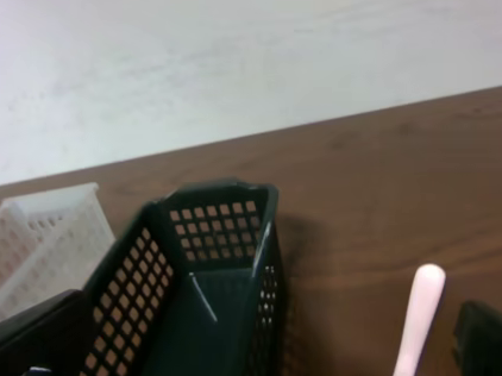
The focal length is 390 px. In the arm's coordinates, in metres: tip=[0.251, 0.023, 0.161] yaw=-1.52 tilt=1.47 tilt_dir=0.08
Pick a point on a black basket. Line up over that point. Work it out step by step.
Black basket: pixel (193, 294)
Where the gripper would land: below the image
Error right in the image ≈ -0.129 m
Error up in the image ≈ 0.195 m
Image right, in the arm's axes = (cos(yaw), sin(yaw)) = (cos(-1.52), sin(-1.52)) = (0.051, -0.999)
Image up, in the arm's axes = (-sin(yaw), cos(yaw)) = (0.999, 0.051)
Move = error right · image right + error up · image up = -0.129 · (0.051, -0.999) + 0.195 · (0.999, 0.051) = (0.188, 0.139) m
Target = tip + move = (0.251, 0.023) + (0.188, 0.139) = (0.439, 0.162) m
Length of the move = √(0.188² + 0.139²) = 0.234 m
Already lined up (within 0.02 m)? 0.234 ≥ 0.02, so no
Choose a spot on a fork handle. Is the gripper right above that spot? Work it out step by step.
Fork handle: pixel (418, 319)
Where the gripper would land: below the image
Error right in the image ≈ 0.058 m
Error up in the image ≈ 0.127 m
Image right, in the arm's axes = (cos(yaw), sin(yaw)) = (cos(-1.52), sin(-1.52)) = (0.051, -0.999)
Image up, in the arm's axes = (-sin(yaw), cos(yaw)) = (0.999, 0.051)
Move = error right · image right + error up · image up = 0.058 · (0.051, -0.999) + 0.127 · (0.999, 0.051) = (0.130, -0.051) m
Target = tip + move = (0.251, 0.023) + (0.130, -0.051) = (0.381, -0.028) m
Length of the move = √(0.130² + (-0.051)²) = 0.140 m
Lined up (within 0.02 m)? 0.140 ≥ 0.02, so no
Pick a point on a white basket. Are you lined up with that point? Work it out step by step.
White basket: pixel (2, 252)
Where the gripper would land: below the image
Error right in the image ≈ -0.316 m
Error up in the image ≈ 0.233 m
Image right, in the arm's axes = (cos(yaw), sin(yaw)) = (cos(-1.52), sin(-1.52)) = (0.051, -0.999)
Image up, in the arm's axes = (-sin(yaw), cos(yaw)) = (0.999, 0.051)
Move = error right · image right + error up · image up = -0.316 · (0.051, -0.999) + 0.233 · (0.999, 0.051) = (0.217, 0.328) m
Target = tip + move = (0.251, 0.023) + (0.217, 0.328) = (0.468, 0.351) m
Length of the move = √(0.217² + 0.328²) = 0.393 m
Lined up (within 0.02 m)? 0.393 ≥ 0.02, so no
